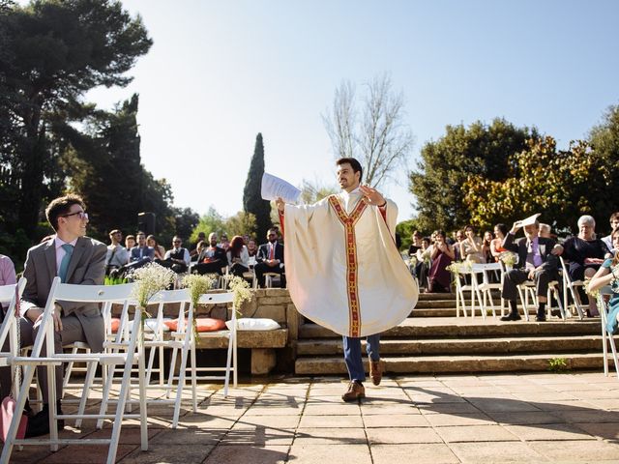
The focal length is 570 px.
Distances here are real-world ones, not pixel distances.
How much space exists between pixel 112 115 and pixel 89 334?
2489 centimetres

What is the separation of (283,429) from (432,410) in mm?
1217

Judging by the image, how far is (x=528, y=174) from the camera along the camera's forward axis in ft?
69.6

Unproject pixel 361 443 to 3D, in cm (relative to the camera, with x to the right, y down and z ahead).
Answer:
(30, 123, 334)

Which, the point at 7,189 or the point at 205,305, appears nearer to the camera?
the point at 205,305

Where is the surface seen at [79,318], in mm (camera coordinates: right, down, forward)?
(-1663, 627, 4141)

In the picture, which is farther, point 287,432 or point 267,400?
point 267,400

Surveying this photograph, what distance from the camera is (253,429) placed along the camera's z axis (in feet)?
12.5

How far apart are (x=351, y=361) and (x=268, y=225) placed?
33886mm

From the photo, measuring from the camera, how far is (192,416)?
172 inches

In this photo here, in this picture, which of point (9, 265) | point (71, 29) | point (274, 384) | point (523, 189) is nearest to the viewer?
point (9, 265)

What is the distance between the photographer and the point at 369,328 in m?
5.04

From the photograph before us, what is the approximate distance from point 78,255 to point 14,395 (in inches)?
46.2

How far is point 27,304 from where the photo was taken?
4.14 metres

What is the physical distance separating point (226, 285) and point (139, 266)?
168 cm

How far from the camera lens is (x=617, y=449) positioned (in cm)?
303

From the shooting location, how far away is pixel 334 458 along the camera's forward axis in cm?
301

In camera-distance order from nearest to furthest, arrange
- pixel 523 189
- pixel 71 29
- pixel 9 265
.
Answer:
pixel 9 265, pixel 523 189, pixel 71 29

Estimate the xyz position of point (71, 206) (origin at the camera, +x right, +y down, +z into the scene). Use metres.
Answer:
(-1.83, -0.20, 4.40)

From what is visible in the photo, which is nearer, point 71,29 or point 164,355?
point 164,355

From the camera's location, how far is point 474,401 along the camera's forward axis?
4602 millimetres

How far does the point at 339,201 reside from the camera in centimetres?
538

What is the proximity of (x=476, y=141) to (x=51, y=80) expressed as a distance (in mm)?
19638
